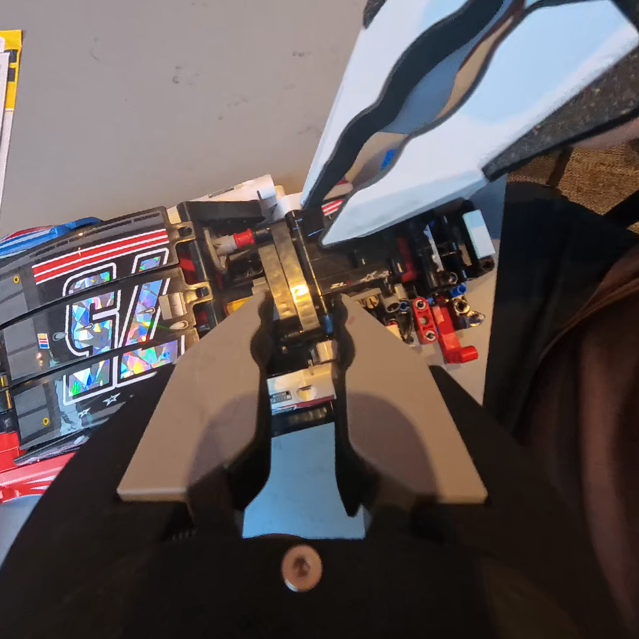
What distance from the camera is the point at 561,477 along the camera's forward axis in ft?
0.684

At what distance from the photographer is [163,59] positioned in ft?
0.711

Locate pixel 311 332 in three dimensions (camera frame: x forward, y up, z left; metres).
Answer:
(0.143, -0.006, 0.004)

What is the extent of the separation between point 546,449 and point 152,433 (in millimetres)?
243

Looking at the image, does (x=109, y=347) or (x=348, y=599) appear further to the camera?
(x=109, y=347)

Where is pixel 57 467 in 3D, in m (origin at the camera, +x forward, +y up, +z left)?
(0.138, -0.063, 0.112)

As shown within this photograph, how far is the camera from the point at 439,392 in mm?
87

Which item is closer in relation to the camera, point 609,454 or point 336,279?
point 336,279

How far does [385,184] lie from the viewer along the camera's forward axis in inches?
4.84

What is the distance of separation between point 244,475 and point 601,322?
0.259 metres

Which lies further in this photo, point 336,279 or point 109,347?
point 336,279

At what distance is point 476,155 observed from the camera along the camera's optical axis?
0.107 m

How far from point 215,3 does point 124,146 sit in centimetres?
11.0

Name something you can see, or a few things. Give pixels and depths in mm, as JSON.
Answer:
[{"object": "table", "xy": [163, 56], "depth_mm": 217}]

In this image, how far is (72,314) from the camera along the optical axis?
0.127 meters

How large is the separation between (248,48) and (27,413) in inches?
9.31

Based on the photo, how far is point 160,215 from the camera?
132mm

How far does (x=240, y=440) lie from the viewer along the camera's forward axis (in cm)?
7.1
